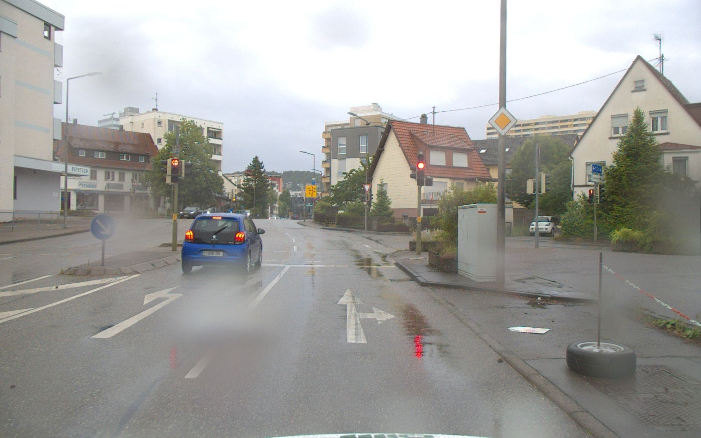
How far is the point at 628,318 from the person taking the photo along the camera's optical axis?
26.8ft

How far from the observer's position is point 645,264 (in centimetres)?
1379

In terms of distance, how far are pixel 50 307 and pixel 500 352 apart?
7.01 m

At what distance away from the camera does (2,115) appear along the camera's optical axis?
37.7 m

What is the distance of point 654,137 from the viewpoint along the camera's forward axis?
1435 inches

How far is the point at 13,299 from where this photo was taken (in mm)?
10052

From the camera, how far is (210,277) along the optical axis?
1388cm

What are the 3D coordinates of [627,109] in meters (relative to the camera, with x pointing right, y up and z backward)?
(17.21, 6.44, -37.48)

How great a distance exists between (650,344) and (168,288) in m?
8.42

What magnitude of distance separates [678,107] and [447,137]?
20.4 meters

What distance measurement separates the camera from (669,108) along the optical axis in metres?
36.0

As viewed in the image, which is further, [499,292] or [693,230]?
[693,230]

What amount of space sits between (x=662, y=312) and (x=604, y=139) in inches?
1306

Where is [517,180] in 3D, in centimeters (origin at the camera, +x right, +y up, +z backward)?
(1522, 317, -5581)

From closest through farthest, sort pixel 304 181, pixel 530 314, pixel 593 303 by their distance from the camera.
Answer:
pixel 530 314, pixel 593 303, pixel 304 181

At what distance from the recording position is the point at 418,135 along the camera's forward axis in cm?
5043

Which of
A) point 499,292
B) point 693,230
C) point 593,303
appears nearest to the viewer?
point 593,303

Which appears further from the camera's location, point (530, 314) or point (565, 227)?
point (565, 227)

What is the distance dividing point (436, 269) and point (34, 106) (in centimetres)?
3937

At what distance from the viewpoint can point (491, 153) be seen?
236ft

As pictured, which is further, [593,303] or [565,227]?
[565,227]

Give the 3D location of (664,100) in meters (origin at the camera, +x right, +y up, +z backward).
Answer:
(18.88, 6.71, -36.15)

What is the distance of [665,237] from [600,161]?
18.7 metres
